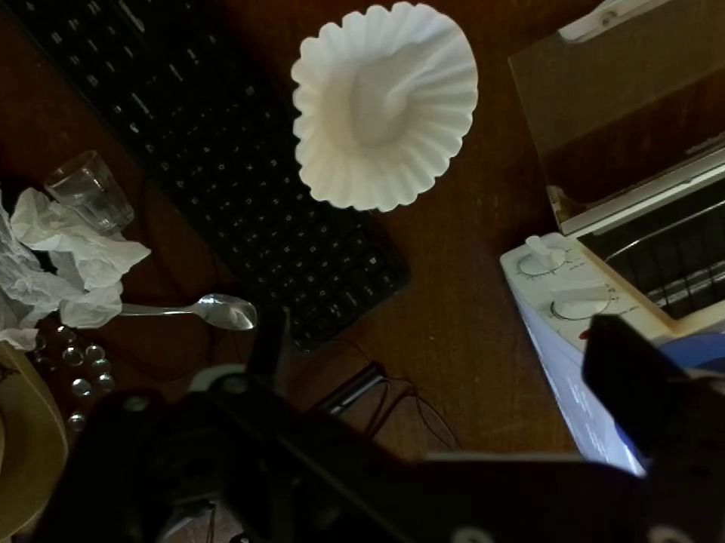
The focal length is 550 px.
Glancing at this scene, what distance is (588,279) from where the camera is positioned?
44.5cm

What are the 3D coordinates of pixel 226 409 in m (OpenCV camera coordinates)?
(-0.027, 0.027, 0.107)

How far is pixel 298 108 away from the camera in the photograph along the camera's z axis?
1.435 feet

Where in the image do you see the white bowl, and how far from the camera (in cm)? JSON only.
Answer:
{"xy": [384, 108], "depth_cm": 48.5}

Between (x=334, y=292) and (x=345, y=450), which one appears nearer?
(x=345, y=450)

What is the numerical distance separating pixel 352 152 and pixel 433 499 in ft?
1.43

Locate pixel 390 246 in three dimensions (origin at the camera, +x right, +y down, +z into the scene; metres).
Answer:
(0.026, -0.024, 0.534)

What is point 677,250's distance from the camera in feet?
1.77

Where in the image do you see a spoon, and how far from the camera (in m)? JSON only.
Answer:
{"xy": [225, 311], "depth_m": 0.536}

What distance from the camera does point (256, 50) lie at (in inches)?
17.96

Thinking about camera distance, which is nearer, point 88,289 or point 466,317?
point 88,289

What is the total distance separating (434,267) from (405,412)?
0.597 feet

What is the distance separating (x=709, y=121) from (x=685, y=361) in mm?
279

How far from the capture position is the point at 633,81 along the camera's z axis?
49.8 cm

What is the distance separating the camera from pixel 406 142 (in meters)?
0.48

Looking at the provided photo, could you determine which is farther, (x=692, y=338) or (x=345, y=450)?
(x=692, y=338)

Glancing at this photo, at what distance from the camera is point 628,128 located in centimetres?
51.6

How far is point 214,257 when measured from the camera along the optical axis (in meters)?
0.53

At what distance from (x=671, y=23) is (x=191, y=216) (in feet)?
1.45

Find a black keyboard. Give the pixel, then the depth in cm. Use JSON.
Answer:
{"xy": [205, 142], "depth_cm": 46.4}
